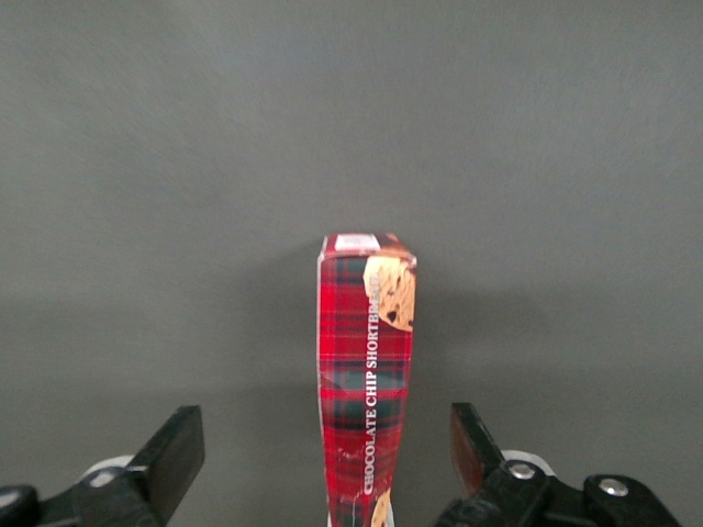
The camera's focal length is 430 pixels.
which of the spot at (148, 393) and the spot at (188, 482) does the camera see from farther away
Reply in plain English.

Between the spot at (188, 482) and the spot at (148, 393), the one that lies farther from the camera is the spot at (148, 393).

